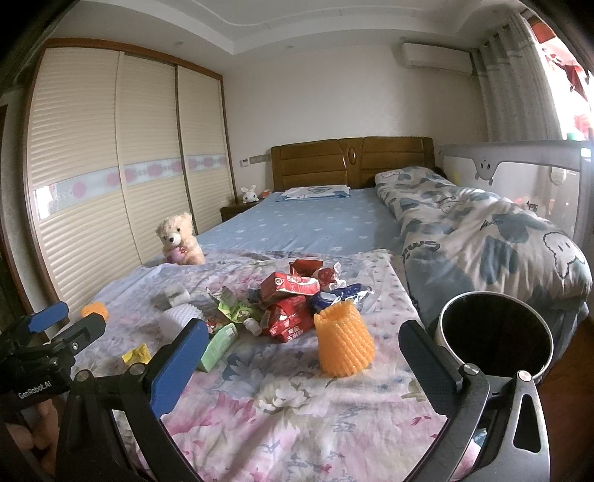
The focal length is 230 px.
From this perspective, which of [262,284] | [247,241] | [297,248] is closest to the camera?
[262,284]

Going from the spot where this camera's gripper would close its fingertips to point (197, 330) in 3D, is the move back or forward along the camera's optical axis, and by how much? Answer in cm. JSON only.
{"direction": "back", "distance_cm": 3.7}

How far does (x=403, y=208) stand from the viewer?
3.383 feet

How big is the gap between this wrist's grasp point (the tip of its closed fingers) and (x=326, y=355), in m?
0.130

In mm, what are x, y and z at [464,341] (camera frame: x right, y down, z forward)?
(286, 154, 306)

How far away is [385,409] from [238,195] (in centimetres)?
285.1

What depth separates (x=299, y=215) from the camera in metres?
1.473

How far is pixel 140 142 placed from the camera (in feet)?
4.389

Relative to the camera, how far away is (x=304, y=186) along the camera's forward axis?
7.963ft

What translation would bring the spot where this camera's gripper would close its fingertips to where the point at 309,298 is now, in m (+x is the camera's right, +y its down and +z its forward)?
(0.010, 0.031, 0.214)

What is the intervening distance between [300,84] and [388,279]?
2.567 metres

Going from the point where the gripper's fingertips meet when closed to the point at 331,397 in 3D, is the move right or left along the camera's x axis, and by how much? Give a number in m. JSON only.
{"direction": "right", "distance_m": 0.030}

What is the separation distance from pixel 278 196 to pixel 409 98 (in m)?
1.812

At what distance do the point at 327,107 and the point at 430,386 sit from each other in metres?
2.632

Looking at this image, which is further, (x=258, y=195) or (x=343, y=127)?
(x=258, y=195)

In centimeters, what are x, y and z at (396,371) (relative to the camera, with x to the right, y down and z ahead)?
(11.0, 13.7, 22.7)

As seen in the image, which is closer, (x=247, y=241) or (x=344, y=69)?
(x=247, y=241)

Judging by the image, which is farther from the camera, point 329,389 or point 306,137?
point 306,137

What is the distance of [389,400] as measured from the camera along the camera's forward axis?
0.191 m

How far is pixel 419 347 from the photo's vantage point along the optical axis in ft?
0.258

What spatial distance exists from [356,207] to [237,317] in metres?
1.325

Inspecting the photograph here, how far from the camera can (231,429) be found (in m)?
0.178

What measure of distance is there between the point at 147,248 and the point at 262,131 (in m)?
1.811

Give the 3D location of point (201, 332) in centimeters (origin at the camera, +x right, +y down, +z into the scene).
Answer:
(-4.8, 3.7, 9.6)

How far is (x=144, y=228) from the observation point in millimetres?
1491

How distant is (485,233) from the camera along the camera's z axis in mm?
451

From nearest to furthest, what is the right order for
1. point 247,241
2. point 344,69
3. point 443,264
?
point 443,264 < point 247,241 < point 344,69
